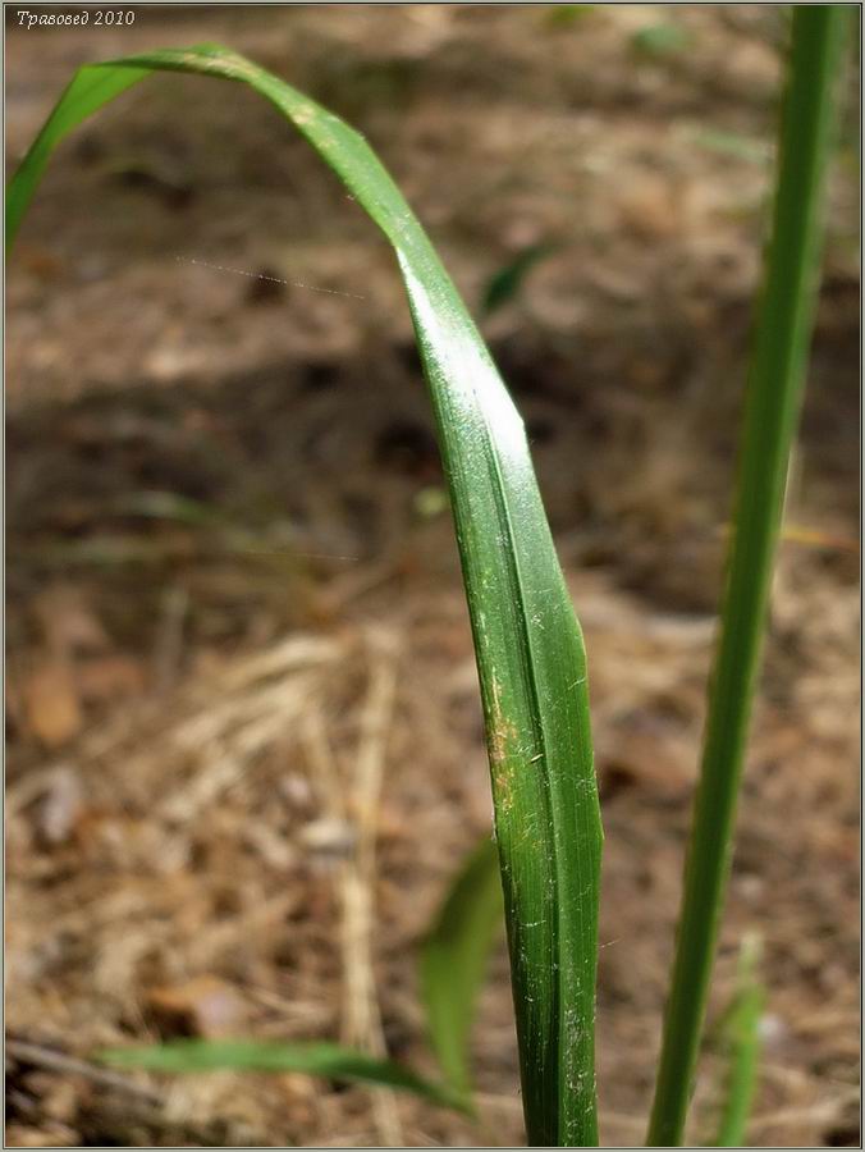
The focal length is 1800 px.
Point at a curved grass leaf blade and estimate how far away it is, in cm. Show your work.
Pixel: (499, 606)
Edges: (230, 53), (591, 1143)
Apparent size = sqrt((591 - 230)**2 + (1143 - 53)**2) = 1148 px
True size ~ 11.0 cm
Distance from the camera = focal length * true size / apparent size = 1800 * 11.0 / 1148 = 17.2 cm
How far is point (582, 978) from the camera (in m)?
0.173
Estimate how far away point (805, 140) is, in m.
0.165
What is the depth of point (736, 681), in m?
0.182
